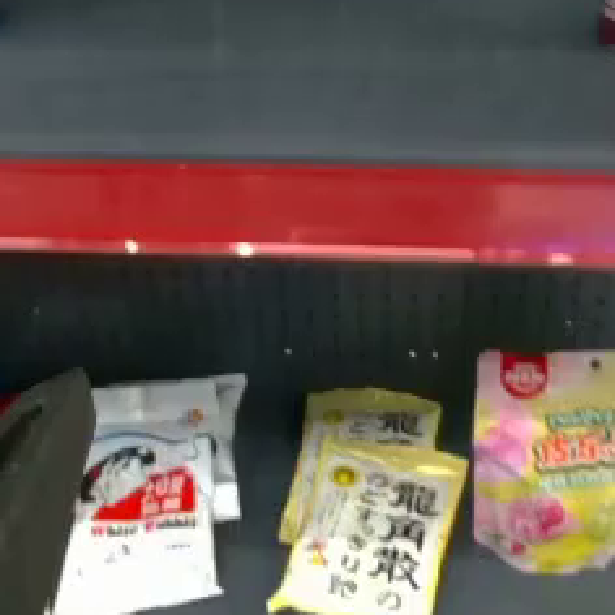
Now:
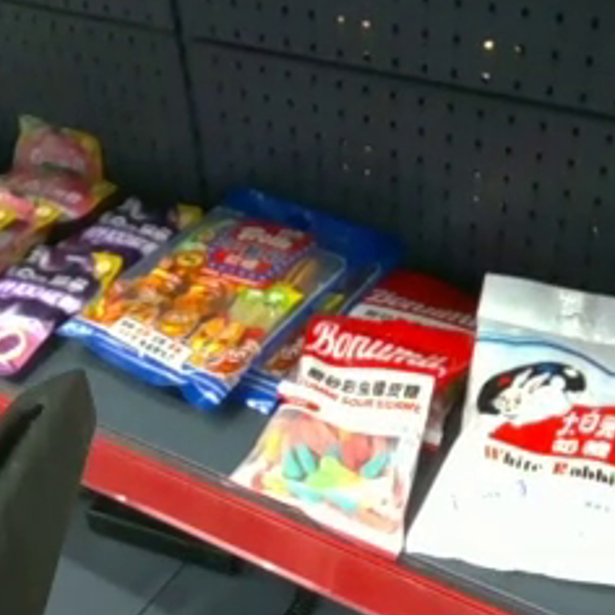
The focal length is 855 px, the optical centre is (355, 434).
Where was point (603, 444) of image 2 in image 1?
[175, 498]
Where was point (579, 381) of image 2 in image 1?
[150, 456]
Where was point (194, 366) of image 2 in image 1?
out of view
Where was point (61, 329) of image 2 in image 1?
out of view
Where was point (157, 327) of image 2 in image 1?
out of view
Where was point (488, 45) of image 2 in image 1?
hidden
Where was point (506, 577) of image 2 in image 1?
out of view
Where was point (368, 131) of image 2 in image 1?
out of view
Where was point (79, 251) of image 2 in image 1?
out of view
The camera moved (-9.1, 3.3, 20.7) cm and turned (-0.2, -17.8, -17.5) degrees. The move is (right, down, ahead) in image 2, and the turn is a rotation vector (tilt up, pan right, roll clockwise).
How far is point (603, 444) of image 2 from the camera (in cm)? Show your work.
In image 1: (175, 498)
Lens distortion: small
Corrected for the turn = (175, 498) rotated by (0.2, 17.8, 17.5) degrees = (429, 478)
Disparity in x = 429 - 603 = -174 px
Pixels from centre = 429 - 355 = 74 px
Depth = (focal length · move right - pixels from centre · move ahead) / disparity = (855 · (-9.1) - 74 · 20.7) / (-174) = (-7780.5 - 1531.8) / (-174) = -9312.3 / (-174) = 53.5 cm
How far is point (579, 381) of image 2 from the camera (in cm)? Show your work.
In image 1: (150, 456)
Lens distortion: small
Corrected for the turn = (150, 456) rotated by (0.2, 17.8, 17.5) degrees = (419, 431)
Disparity in x = 419 - 579 = -160 px
Pixels from centre = 419 - 355 = 64 px
Depth = (focal length · move right - pixels from centre · move ahead) / disparity = (855 · (-9.1) - 64 · 20.7) / (-160) = (-7780.5 - 1324.8) / (-160) = -9105.3 / (-160) = 56.9 cm
